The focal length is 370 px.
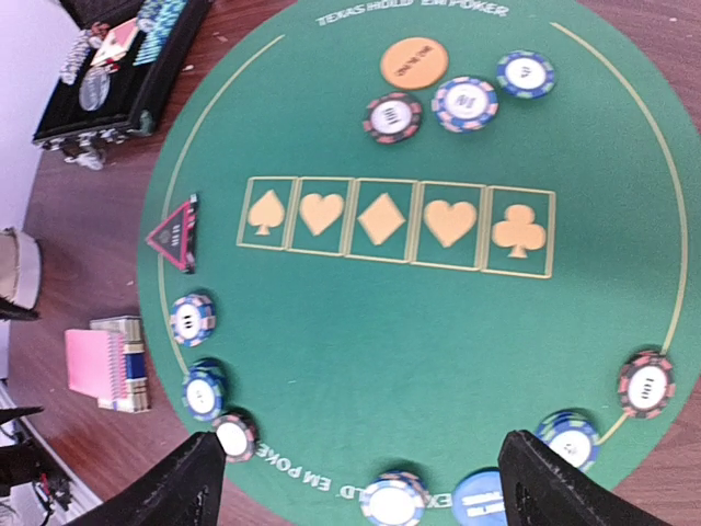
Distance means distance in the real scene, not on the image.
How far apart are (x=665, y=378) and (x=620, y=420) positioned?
39 millimetres

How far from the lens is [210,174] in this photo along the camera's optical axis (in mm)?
301

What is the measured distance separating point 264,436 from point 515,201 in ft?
0.798

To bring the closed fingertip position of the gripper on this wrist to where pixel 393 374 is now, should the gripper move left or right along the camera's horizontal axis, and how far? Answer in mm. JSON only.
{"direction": "right", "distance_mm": 23}

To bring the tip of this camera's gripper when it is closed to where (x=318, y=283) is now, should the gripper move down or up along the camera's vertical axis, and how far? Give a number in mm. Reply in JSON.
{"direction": "up", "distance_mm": 39}

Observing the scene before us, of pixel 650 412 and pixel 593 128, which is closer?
pixel 650 412

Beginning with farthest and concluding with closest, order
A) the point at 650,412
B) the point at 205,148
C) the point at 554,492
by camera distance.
the point at 205,148 → the point at 650,412 → the point at 554,492

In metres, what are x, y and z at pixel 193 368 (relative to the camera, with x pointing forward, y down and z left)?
(0.266, 0.085, 0.128)

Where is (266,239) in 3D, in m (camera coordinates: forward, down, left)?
(0.273, -0.016, 0.067)

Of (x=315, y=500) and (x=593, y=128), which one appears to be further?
(x=315, y=500)

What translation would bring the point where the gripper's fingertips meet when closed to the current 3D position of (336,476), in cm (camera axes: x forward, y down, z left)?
(14.1, 9.8, 1.5)

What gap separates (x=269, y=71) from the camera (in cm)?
29.7

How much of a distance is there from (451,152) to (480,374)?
0.144m

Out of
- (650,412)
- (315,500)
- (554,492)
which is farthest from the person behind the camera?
(315,500)

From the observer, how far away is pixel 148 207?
0.325 meters

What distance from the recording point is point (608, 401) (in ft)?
0.604

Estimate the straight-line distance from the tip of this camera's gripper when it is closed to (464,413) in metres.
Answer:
0.144

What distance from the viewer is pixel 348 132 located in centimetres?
26.3

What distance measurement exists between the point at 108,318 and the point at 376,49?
1.202 feet

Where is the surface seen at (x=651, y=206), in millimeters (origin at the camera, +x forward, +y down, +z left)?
(189, -35, -194)

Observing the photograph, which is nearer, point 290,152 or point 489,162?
point 489,162

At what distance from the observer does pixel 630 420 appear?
0.579ft

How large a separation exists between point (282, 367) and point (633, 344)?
23.9 cm

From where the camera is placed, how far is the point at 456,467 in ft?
0.686

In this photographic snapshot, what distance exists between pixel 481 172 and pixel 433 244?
5.8 cm

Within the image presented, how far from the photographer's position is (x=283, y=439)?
24.9 centimetres

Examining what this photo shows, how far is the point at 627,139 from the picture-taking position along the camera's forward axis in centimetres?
19.8
